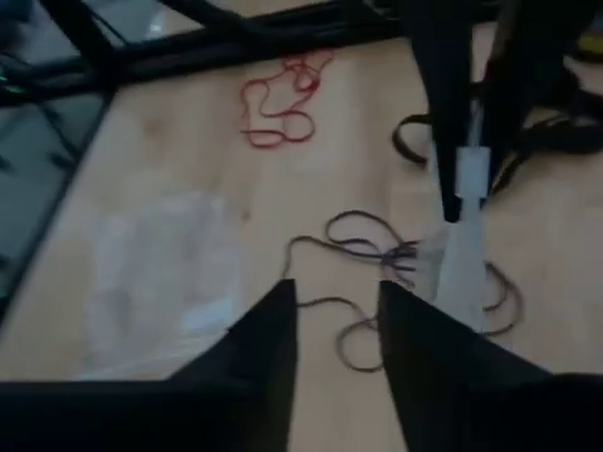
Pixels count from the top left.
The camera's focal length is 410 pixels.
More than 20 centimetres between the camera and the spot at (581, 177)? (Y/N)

Y.

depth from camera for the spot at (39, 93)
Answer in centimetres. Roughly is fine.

62 centimetres.

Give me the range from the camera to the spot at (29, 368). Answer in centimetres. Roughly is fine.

36 centimetres.

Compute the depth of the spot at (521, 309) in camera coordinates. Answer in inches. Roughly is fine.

11 inches.

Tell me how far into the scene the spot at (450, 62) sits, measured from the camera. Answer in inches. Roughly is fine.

4 inches.

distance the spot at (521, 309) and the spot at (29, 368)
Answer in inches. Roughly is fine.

16 inches.

